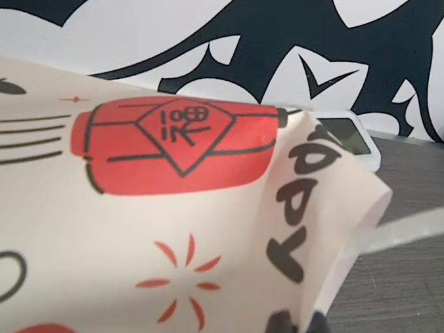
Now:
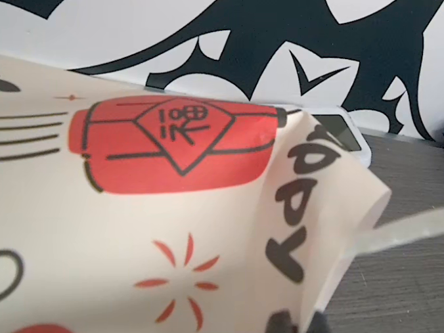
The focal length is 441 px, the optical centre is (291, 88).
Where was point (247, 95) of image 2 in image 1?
[257, 99]
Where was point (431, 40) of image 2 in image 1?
[440, 43]
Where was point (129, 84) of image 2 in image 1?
[140, 88]
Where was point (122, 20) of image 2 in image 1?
[134, 26]
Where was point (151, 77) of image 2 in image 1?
[163, 82]
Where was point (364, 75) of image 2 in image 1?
[373, 78]
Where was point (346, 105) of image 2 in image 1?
[355, 108]
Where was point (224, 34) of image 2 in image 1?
[234, 39]
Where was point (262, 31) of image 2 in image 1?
[272, 36]
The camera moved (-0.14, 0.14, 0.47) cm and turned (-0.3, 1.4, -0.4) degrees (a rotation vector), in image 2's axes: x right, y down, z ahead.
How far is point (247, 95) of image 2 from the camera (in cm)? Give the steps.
Match in image 1: (257, 99)
Lens distortion: small
With the camera's turn undone = (257, 99) rotated by (0.3, -1.4, 0.4) degrees = (246, 96)
Disparity in x = 246 - 247 = -1 px, too small to triangulate
Depth ≈ 52.1 cm
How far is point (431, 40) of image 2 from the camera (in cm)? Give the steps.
Match in image 1: (440, 43)
Lens distortion: small
With the camera's turn undone = (440, 43) rotated by (0.3, -1.4, 0.4) degrees = (428, 42)
Disparity in x = 428 - 431 = -3 px, too small to triangulate
Depth ≈ 55.7 cm
